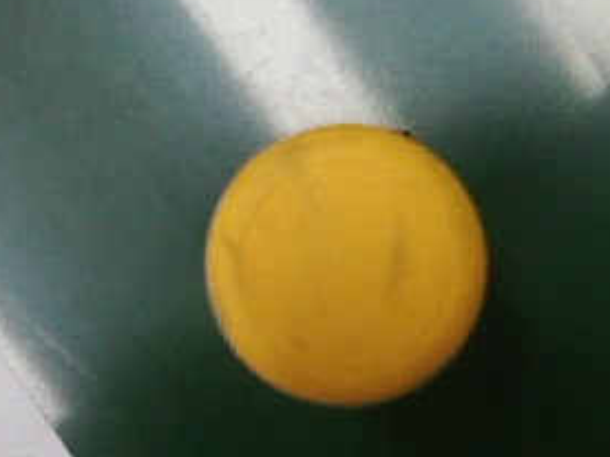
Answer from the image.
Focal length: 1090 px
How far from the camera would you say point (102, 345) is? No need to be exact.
About 22 centimeters from the camera.
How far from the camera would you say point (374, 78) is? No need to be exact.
About 22 centimeters from the camera.
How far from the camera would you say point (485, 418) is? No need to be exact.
About 22 centimeters from the camera.
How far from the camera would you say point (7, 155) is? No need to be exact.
About 22 centimeters from the camera.
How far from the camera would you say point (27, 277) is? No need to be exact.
About 22 centimeters from the camera.
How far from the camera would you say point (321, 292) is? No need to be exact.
About 13 centimeters from the camera.
